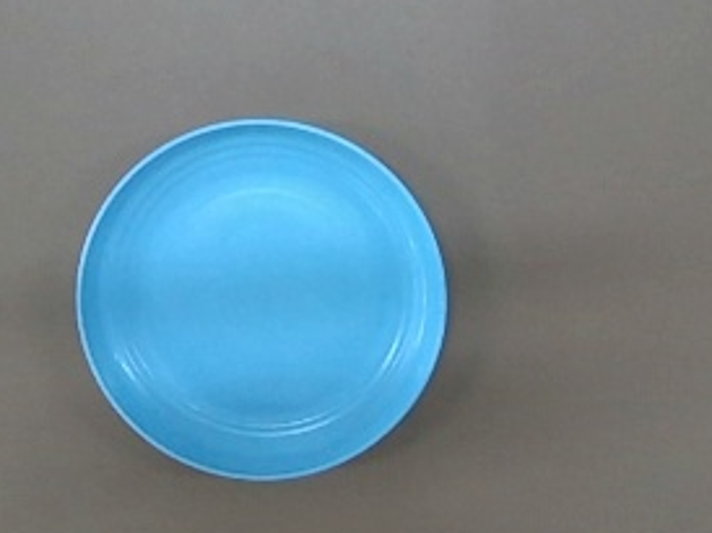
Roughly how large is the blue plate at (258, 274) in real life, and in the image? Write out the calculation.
True span ≈ 19.5 cm
Edge pixels: (79, 300), (445, 300)
Span in the image = 445 − 79 = 366 px
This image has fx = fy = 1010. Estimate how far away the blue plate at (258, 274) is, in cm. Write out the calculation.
Depth = focal length × true span ÷ span in the image = 1010 × 19.5 ÷ 366 = 53.8 cm
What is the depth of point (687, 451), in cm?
57.2
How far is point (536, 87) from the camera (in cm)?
54.4
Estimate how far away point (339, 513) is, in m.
0.58
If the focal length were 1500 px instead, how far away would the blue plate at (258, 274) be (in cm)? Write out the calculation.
Depth = focal length × true span ÷ span in the image = 1500 × 19.5 ÷ 366 = 79.9 cm
